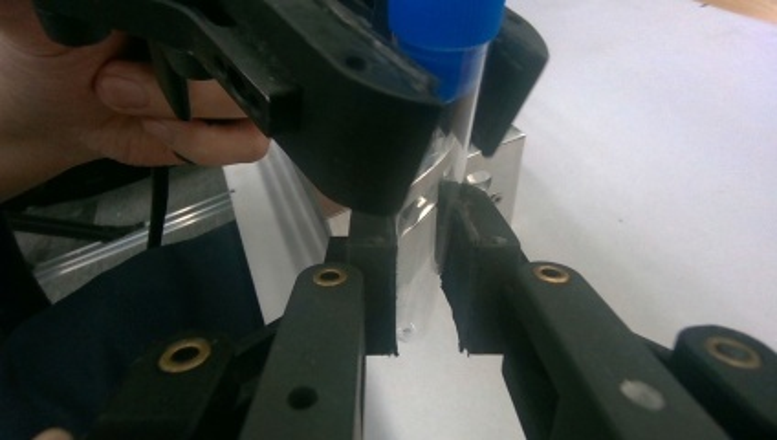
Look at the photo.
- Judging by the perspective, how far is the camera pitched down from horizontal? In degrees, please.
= 48
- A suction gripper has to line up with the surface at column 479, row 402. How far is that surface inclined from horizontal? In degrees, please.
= 0
